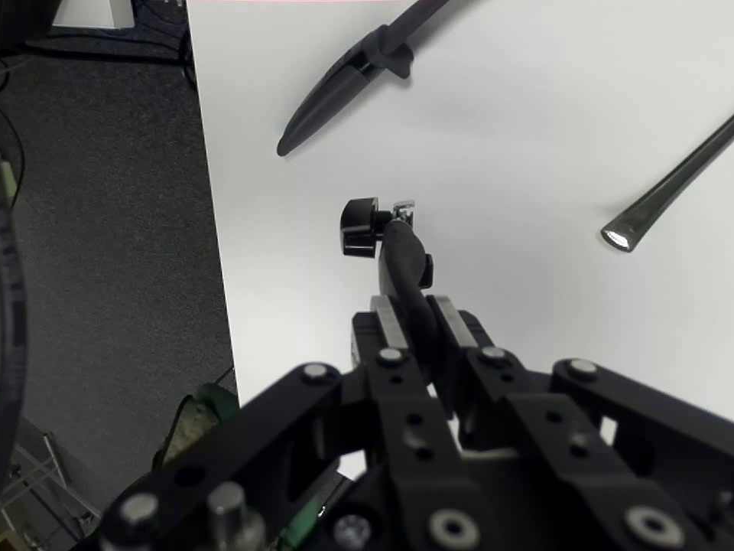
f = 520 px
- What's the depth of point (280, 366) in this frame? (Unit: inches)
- 22.0 in
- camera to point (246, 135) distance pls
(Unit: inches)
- 17.5 in
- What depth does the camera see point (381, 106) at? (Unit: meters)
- 0.367 m
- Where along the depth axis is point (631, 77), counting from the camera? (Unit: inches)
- 11.3 in
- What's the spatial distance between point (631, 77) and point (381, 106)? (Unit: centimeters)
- 15.0 cm
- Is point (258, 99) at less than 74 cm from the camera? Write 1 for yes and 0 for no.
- 1
